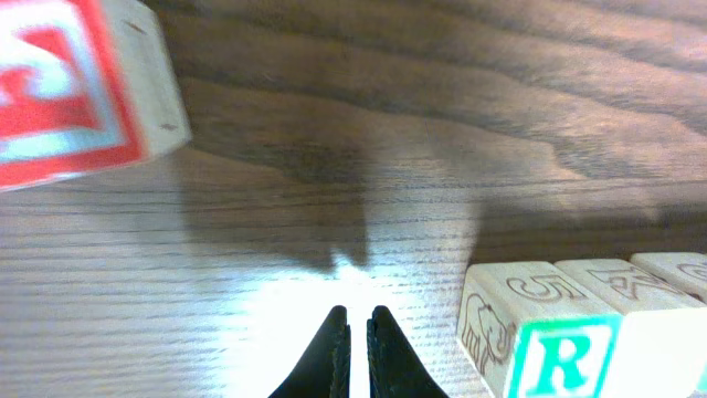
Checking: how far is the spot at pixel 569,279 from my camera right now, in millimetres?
108 millimetres
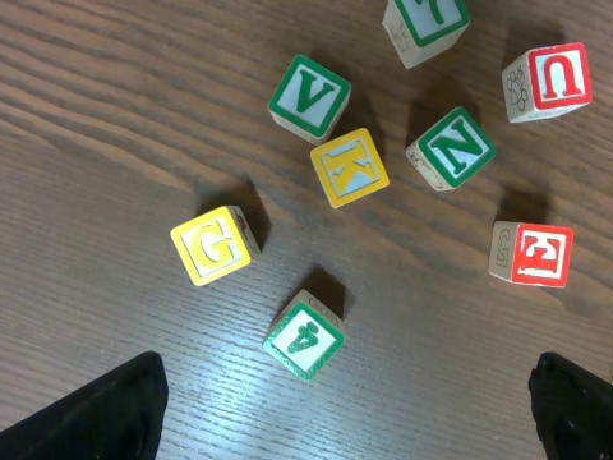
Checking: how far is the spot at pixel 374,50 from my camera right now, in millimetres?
223 millimetres
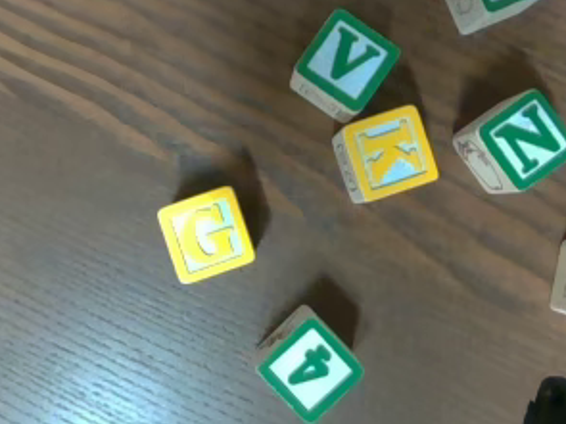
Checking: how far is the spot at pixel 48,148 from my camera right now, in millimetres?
260 millimetres
